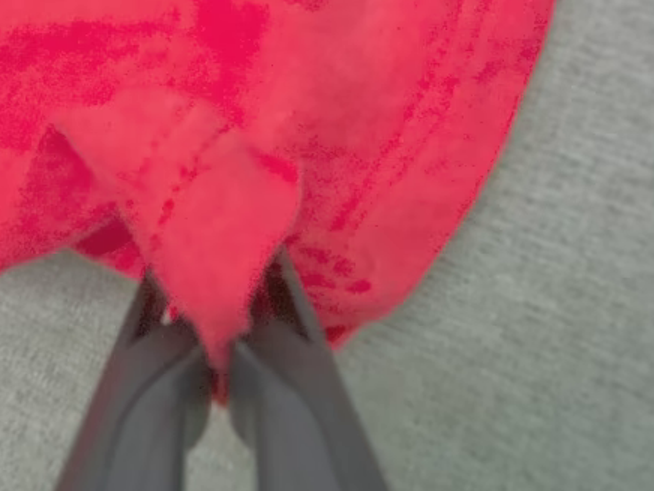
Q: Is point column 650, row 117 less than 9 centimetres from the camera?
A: No
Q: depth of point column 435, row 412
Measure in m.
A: 0.137 metres
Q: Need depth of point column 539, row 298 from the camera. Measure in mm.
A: 139 millimetres
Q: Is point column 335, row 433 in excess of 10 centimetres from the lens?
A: No
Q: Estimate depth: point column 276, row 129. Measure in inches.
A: 5.3 inches
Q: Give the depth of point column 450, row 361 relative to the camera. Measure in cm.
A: 13.8 centimetres
